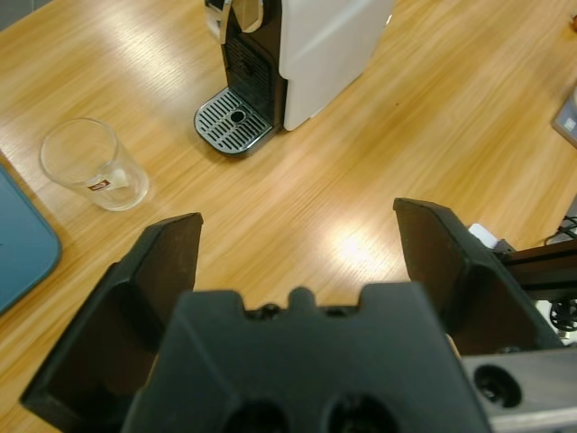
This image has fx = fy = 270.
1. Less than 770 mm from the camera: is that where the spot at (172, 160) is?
yep
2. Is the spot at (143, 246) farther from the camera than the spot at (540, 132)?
nope
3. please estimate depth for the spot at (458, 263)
about 77 mm
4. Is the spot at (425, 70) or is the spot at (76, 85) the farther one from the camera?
the spot at (425, 70)
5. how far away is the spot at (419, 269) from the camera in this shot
about 101 mm
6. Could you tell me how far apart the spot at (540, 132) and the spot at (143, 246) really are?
about 600 mm
